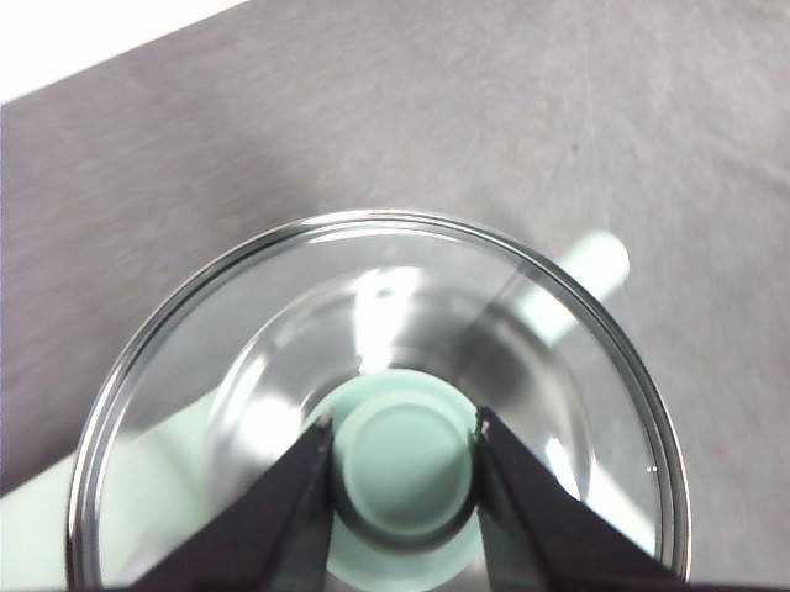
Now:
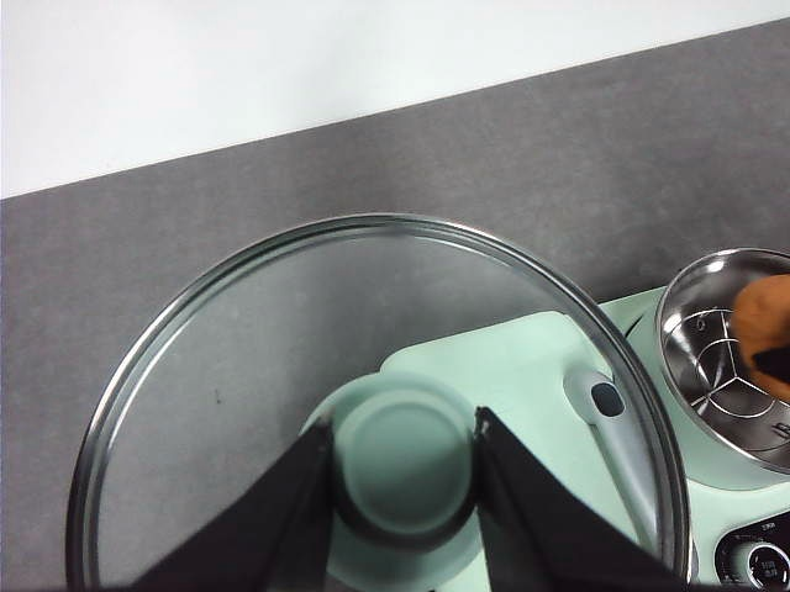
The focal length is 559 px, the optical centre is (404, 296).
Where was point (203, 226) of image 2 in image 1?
out of view
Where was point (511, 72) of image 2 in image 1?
[87, 51]
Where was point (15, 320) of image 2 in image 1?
out of view
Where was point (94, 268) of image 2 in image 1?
out of view
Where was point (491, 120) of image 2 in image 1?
[70, 126]
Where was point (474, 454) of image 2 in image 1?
on the gripper
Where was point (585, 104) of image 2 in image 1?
[205, 76]
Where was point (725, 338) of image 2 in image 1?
hidden
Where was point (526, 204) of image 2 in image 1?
[134, 240]
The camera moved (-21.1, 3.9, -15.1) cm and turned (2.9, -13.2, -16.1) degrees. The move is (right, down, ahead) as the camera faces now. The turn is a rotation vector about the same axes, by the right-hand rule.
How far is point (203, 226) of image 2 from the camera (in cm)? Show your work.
Match in image 1: out of view, so can't triangulate
Estimated depth ≈ 58.2 cm
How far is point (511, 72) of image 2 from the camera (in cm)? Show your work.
Match in image 1: (87, 51)
Lens distortion: small
Corrected for the turn = (87, 51) rotated by (-2.9, 13.2, 16.1) degrees = (309, 49)
Parallax in x = 309 - 511 = -202 px
Pixels from centre = 309 - 404 = -95 px
Depth = (focal length * move right - pixels from centre * move ahead) / parallax = (559 * (-21.1) - (-95) * (-15.1)) / (-202) = (-11794.9 - 1434.5) / (-202) = -13229.4 / (-202) = 65.5 cm
